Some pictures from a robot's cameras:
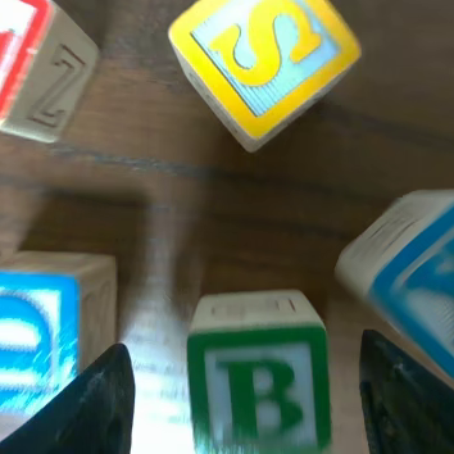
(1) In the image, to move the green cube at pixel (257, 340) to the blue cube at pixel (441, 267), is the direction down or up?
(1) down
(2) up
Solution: 2
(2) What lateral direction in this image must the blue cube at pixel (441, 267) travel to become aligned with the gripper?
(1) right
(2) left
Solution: 2
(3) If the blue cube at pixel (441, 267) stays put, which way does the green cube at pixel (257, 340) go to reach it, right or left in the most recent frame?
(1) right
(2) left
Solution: 1
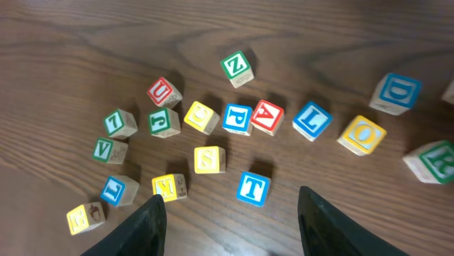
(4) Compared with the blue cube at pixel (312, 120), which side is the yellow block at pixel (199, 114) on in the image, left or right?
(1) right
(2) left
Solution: 2
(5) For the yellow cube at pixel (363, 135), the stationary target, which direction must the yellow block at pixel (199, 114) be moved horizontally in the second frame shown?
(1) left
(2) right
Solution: 2
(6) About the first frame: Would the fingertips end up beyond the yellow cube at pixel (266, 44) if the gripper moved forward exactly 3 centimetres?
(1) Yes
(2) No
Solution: 1
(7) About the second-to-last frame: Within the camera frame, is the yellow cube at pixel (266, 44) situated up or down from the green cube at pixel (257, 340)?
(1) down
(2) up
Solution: 2
